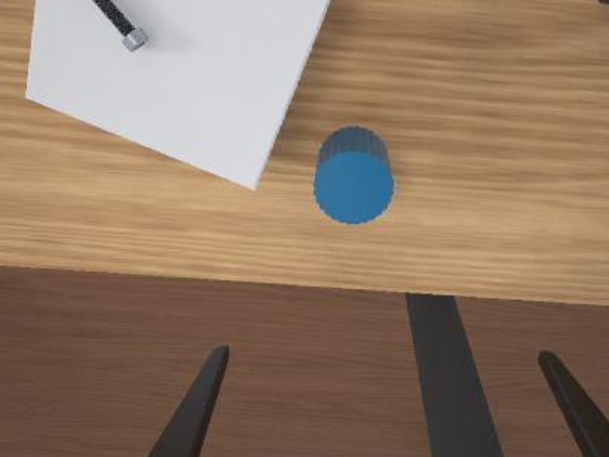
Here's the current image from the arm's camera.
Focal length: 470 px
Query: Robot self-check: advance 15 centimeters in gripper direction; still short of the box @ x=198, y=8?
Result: no
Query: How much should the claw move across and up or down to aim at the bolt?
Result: left 8.3 centimeters and up 6.9 centimeters
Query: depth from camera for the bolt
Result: 14.4 centimeters
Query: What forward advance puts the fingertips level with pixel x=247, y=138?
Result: 8.2 centimeters
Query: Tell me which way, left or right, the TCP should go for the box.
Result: left
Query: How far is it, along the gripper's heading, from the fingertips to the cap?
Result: 8.6 centimeters
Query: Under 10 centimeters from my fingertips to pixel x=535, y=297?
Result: no
